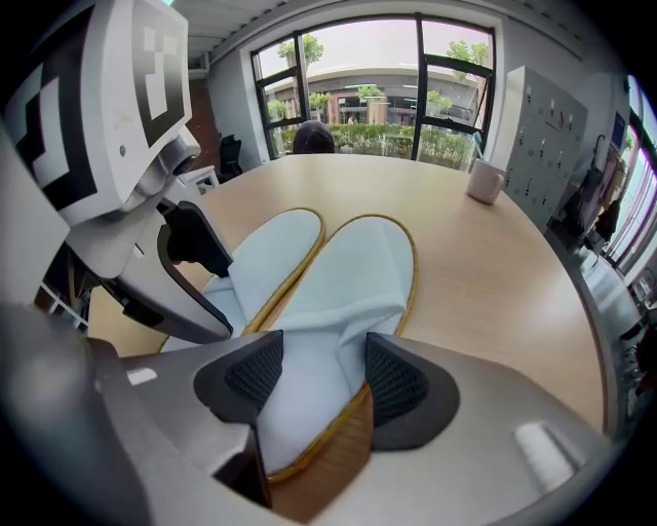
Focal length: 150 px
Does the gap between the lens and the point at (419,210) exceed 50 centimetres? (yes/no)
No.
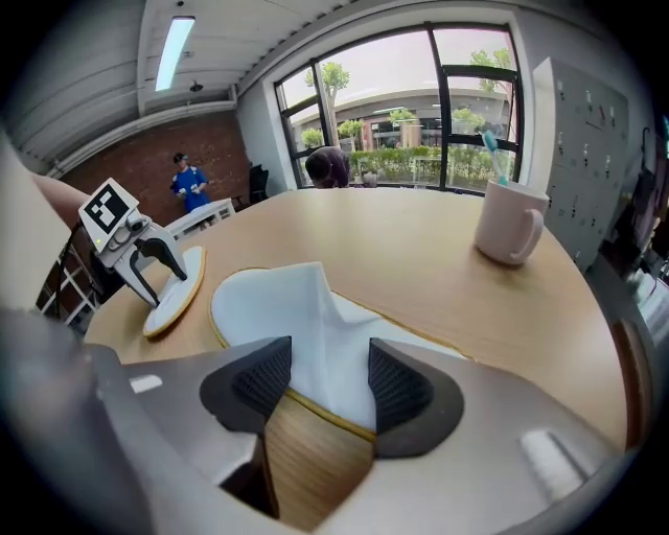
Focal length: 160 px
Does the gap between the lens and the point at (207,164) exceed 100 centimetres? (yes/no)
Yes.
